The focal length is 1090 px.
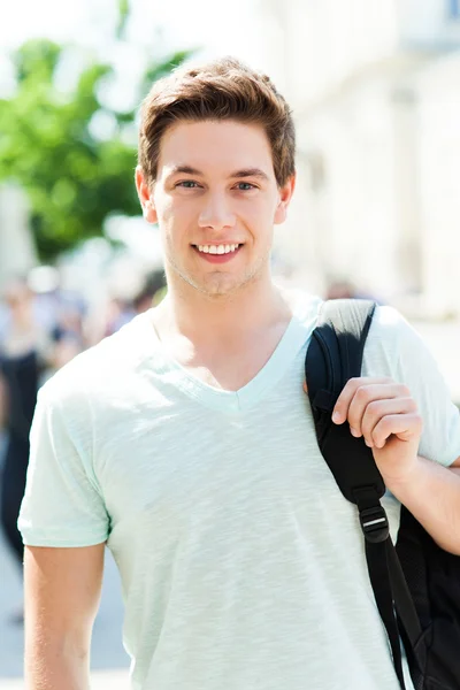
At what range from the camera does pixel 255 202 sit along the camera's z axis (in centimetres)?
215

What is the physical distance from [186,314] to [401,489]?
57 cm

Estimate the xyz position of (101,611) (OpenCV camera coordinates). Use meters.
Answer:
(-0.79, 1.64, 6.71)

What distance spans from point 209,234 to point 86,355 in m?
0.36

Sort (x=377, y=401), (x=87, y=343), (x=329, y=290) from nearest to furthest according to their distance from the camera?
(x=377, y=401) → (x=329, y=290) → (x=87, y=343)

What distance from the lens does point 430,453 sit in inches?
83.1

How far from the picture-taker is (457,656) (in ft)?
6.72

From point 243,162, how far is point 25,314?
5641 millimetres

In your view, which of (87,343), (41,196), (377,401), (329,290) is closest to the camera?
(377,401)

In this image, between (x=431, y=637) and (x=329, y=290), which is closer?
(x=431, y=637)

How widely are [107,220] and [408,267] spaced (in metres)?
10.5

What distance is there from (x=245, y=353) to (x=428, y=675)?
704 millimetres

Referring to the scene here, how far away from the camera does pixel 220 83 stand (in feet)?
7.09

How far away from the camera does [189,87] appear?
216cm

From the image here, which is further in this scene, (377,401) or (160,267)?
(160,267)

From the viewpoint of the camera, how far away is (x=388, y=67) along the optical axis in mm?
33594

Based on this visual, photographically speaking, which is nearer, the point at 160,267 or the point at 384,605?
the point at 384,605

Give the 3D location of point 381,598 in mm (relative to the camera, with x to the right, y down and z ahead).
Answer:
(278, 466, 2002)

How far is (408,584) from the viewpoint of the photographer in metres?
2.08

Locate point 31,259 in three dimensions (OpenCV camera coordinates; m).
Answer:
(-4.95, -2.14, 27.17)

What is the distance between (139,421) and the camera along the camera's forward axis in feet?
6.79

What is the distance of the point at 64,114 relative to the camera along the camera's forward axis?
3269cm

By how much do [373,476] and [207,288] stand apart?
0.49m
